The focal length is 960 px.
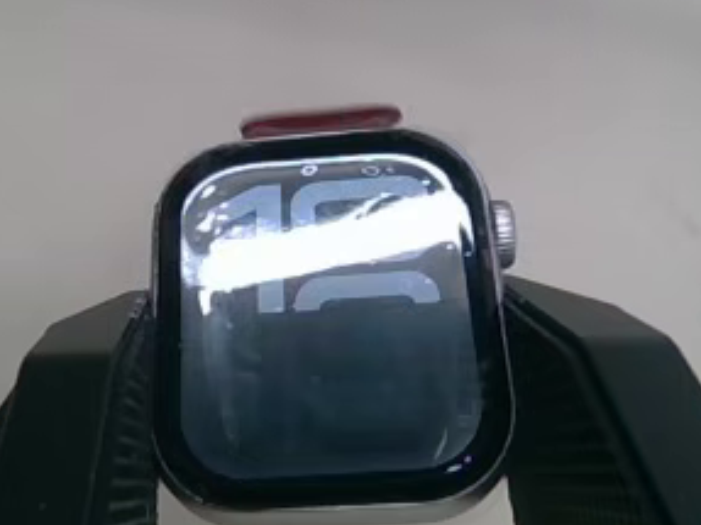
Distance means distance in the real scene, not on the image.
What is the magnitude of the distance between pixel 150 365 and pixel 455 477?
0.097 ft

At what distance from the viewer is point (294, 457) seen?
87 mm

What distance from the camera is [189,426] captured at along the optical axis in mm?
88

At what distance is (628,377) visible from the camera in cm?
7.6

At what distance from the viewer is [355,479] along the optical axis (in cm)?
8.6

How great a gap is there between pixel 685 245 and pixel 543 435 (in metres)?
0.158

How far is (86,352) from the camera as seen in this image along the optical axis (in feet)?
0.261

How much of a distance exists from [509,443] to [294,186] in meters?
0.032

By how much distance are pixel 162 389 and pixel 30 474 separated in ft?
0.082

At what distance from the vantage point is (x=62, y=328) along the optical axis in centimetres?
8.8

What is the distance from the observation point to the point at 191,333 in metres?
0.091

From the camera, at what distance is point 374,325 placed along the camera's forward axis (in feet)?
0.298

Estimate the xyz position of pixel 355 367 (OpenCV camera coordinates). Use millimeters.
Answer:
(0, 10, 89)

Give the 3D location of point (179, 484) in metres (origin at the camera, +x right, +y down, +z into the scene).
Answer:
(-0.016, 0.020, 0.087)

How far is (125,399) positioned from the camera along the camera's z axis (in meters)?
0.077

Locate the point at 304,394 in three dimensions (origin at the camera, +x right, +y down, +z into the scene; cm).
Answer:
(-0.4, 1.2, 8.9)

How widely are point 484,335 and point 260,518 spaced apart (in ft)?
0.086

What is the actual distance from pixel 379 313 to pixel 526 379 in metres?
0.014
